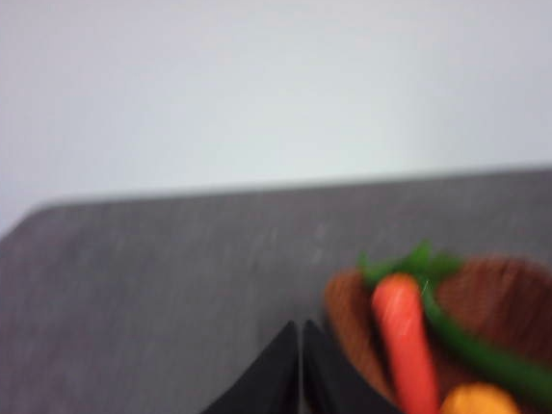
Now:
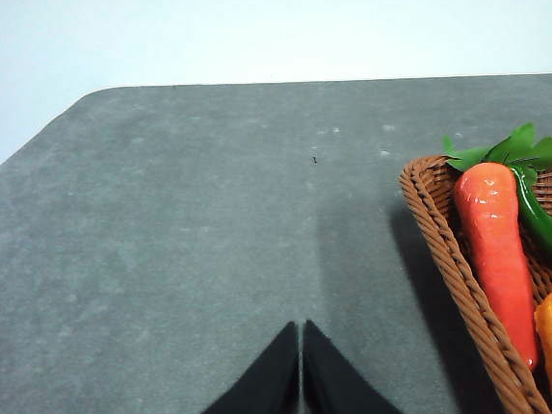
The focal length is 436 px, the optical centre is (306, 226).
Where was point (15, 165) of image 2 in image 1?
out of view
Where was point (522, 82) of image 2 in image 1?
[433, 182]
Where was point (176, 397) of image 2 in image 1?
out of view
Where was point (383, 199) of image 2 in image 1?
[316, 303]
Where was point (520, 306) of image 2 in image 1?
[427, 406]
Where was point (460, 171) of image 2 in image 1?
[374, 284]
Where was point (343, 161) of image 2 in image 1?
[280, 267]
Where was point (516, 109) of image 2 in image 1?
[429, 209]
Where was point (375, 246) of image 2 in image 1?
hidden
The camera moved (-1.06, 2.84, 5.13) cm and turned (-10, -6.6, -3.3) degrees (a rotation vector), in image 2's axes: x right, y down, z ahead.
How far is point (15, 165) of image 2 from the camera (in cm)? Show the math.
Same point in image 1: out of view, so can't triangulate
Depth by eye ≈ 48.7 cm
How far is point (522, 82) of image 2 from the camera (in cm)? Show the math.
Same point in image 1: (433, 182)
Lens distortion: small
Corrected for the turn = (433, 182) rotated by (10, 6.6, 3.3) degrees = (500, 109)
Disparity in y = 109 − 82 = 27 px
Pixels from centre = 109 − 226 = -117 px
Depth = (focal length × move down − pixels from centre × move ahead) ÷ disparity = (436 × 2.84 − (-117) × 5.13) ÷ 27 = (1238.24 − (-600.21)) ÷ 27 = 1838.45 ÷ 27 = 68.1 cm
